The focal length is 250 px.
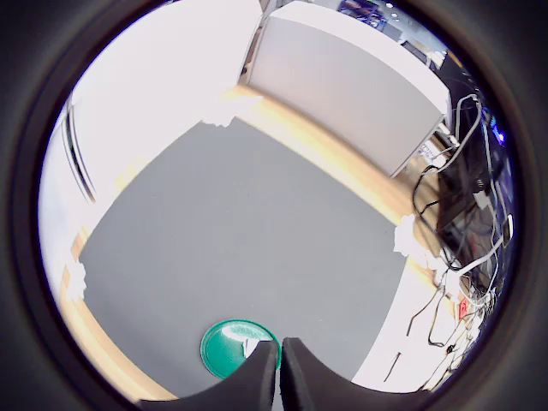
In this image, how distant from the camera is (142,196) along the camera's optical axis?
0.265 m

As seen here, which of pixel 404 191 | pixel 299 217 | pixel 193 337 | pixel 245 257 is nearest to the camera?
pixel 193 337

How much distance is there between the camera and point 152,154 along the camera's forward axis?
297mm

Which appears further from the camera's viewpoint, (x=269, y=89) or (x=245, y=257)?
(x=269, y=89)

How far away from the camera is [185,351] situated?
19.3 centimetres

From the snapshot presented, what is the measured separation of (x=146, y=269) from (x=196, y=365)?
0.124 metres

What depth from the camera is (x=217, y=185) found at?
0.299 metres

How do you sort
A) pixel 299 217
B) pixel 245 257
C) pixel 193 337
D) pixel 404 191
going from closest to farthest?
pixel 193 337
pixel 245 257
pixel 299 217
pixel 404 191

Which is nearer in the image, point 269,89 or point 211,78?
point 211,78

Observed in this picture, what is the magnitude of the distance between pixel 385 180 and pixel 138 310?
0.428 m

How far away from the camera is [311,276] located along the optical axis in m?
0.273

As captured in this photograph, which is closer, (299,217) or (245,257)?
(245,257)

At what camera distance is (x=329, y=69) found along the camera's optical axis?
1.001ft

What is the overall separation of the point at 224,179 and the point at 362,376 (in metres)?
0.332

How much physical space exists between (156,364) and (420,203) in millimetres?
510

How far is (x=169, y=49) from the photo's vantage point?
0.618 ft

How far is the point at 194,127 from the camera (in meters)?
0.337

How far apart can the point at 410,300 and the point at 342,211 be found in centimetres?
18.4

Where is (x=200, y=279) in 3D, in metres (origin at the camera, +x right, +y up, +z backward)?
(-0.081, -0.072, -0.240)

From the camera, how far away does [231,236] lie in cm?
27.3

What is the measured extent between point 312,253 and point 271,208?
0.074 m

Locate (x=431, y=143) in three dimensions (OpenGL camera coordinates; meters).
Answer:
(0.479, 0.213, -0.543)

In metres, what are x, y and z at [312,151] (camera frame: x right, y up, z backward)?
(0.055, 0.095, -0.367)
